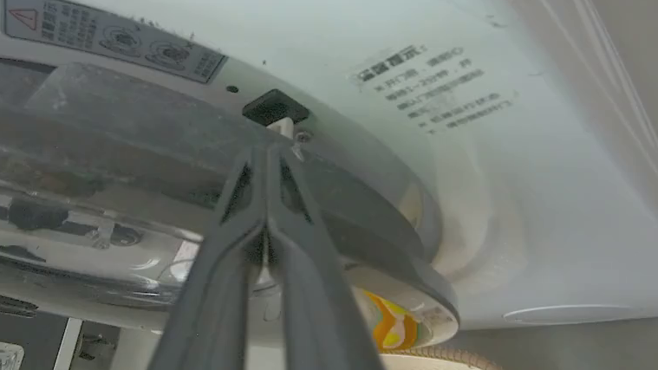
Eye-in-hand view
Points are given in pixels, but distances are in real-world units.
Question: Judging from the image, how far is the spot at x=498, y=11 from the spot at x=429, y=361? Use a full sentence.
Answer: Going straight from the spot at x=498, y=11 to the spot at x=429, y=361 covers 43.9 centimetres.

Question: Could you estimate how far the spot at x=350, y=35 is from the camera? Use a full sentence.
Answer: The spot at x=350, y=35 is at a depth of 11.6 centimetres.

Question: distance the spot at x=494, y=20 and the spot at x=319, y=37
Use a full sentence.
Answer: The spot at x=319, y=37 lies at a distance from the spot at x=494, y=20 of about 4.4 centimetres.

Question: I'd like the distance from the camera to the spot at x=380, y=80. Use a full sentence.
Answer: Measured from the camera, the spot at x=380, y=80 is 13.4 centimetres away.

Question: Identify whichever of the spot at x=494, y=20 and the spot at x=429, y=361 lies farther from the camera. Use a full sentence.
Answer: Comparing how far the spot at x=494, y=20 and the spot at x=429, y=361 are from the camera, the farther is the spot at x=429, y=361.

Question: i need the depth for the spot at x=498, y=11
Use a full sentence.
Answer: In camera coordinates, the spot at x=498, y=11 has a depth of 10.8 centimetres.

